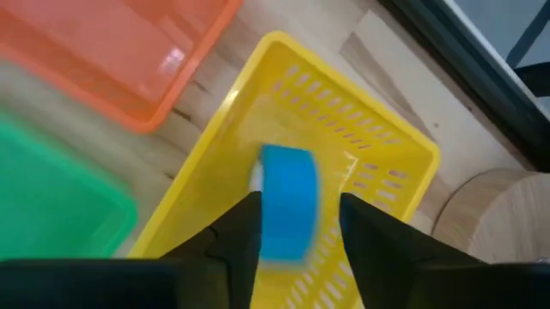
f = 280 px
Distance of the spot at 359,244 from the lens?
roughly 8.6 cm
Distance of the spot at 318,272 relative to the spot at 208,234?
roughly 13.6 cm
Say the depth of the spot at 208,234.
roughly 7.0 cm
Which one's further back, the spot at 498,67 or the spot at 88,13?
the spot at 498,67
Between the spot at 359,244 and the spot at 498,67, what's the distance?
roughly 20.9 cm
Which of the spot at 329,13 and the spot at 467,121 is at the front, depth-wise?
the spot at 329,13
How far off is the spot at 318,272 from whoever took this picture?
roughly 18.4 cm
